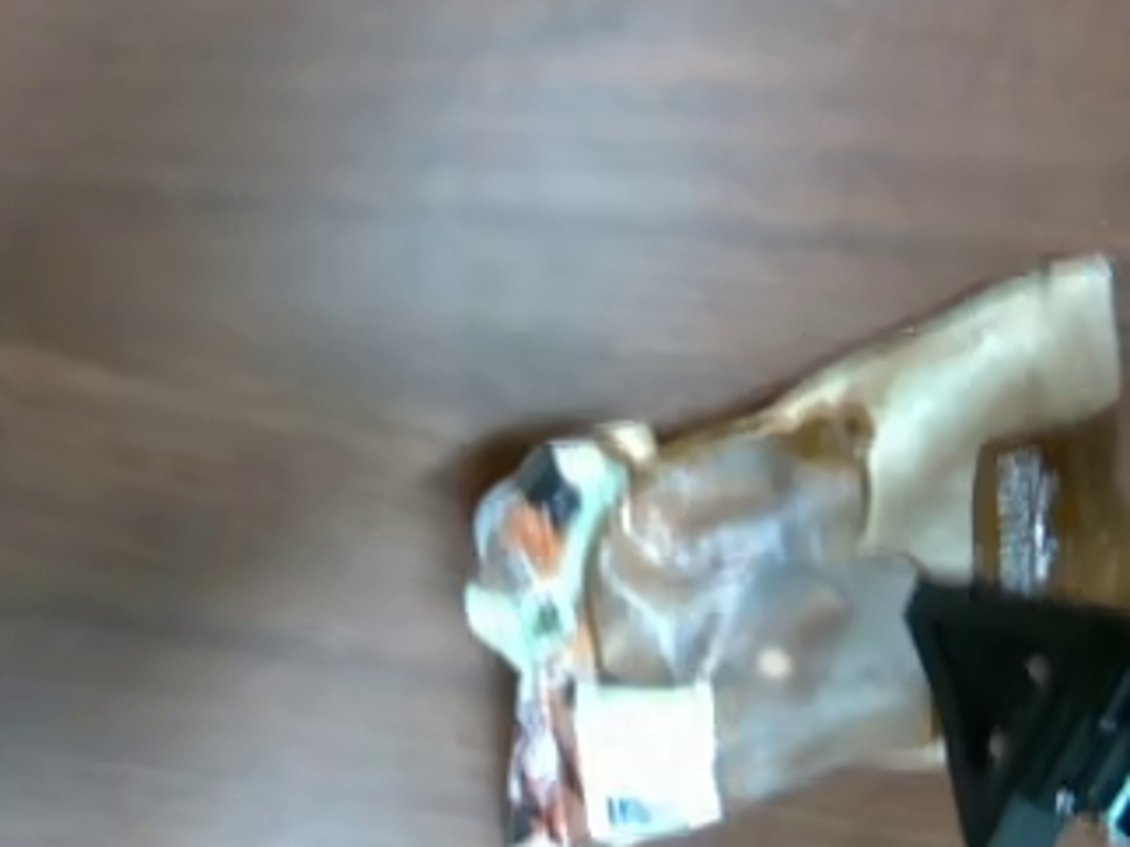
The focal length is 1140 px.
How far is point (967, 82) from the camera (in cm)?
33.0
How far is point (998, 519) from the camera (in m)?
0.343
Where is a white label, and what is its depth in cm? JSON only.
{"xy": [641, 726], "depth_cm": 32.5}
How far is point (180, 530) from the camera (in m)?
0.324
